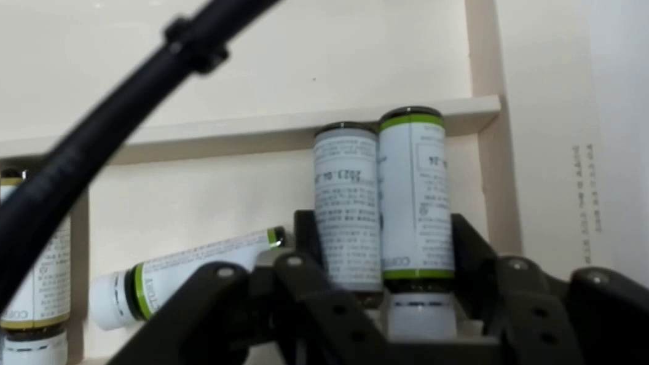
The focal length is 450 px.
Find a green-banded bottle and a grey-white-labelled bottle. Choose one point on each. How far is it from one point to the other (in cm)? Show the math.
Green-banded bottle: pixel (416, 193), depth ~ 15.6 cm
Grey-white-labelled bottle: pixel (346, 204), depth ~ 15.9 cm
Difference across the image ~ 2.4 cm
Depth difference = 15.9 - 15.6 = 0.3 cm
Distance = sqrt(difference across the image**2 + depth difference**2) = sqrt(2.4**2 + 0.3**2) = 2.4 cm
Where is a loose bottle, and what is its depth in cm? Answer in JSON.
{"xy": [170, 275], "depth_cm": 17.8}
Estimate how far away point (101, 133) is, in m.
0.09
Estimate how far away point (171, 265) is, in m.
0.18
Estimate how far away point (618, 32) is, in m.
0.21
